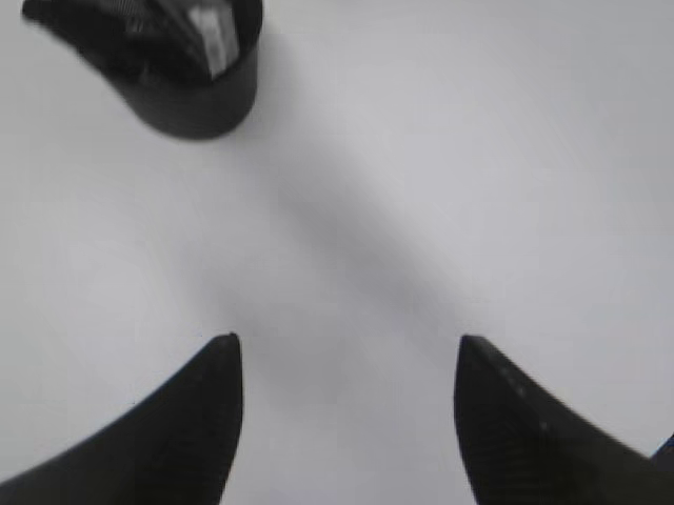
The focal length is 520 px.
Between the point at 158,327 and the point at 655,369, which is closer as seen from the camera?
the point at 158,327

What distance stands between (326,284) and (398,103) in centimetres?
12.3

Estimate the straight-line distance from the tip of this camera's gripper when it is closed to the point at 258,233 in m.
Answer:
0.20

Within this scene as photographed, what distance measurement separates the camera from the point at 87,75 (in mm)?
296

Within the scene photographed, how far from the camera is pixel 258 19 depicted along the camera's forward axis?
217 millimetres

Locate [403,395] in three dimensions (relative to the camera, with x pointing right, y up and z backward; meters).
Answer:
(0.041, -0.098, -0.318)

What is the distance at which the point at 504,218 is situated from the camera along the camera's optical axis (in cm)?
33.7

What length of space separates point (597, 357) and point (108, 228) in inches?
12.37

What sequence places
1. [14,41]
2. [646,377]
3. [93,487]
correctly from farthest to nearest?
1. [646,377]
2. [14,41]
3. [93,487]

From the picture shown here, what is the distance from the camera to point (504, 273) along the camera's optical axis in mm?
335

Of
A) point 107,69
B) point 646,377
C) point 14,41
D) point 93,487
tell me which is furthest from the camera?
point 646,377

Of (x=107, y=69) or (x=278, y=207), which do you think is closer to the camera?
(x=107, y=69)

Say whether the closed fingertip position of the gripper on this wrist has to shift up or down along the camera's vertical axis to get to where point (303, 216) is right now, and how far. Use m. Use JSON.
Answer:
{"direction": "up", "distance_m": 0.043}

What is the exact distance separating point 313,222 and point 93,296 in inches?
5.12

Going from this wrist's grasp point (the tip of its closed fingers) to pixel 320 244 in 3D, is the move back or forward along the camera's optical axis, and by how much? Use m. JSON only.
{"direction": "forward", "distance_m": 0.194}

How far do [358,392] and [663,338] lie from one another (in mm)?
212

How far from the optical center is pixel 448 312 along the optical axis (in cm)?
32.7

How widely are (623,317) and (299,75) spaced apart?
0.868 feet

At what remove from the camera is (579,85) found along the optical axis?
35.4 cm

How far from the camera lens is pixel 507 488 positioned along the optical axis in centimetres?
8.9

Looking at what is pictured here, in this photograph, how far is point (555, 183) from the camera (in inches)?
13.61

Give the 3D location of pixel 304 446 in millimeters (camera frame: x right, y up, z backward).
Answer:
(-19, -124, -306)

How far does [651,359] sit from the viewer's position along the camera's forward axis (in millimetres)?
350

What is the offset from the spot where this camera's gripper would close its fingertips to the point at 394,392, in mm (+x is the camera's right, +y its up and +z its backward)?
(33, -65, -197)

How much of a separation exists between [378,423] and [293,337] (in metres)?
0.07

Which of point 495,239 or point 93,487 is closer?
point 93,487

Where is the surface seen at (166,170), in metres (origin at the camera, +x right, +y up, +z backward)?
(-0.098, 0.037, -0.301)
